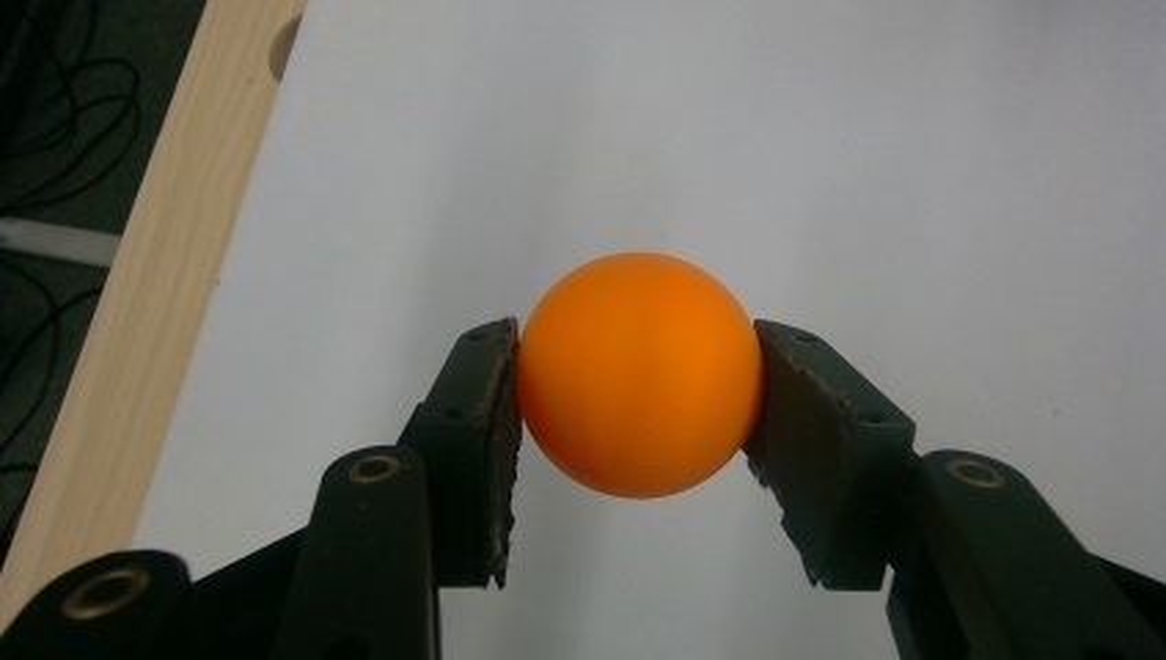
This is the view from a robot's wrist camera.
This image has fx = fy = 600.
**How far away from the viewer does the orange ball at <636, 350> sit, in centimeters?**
7.8cm

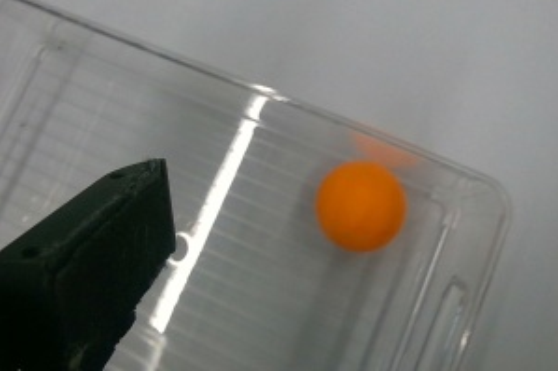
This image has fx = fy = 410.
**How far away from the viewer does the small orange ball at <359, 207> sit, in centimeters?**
16.9cm

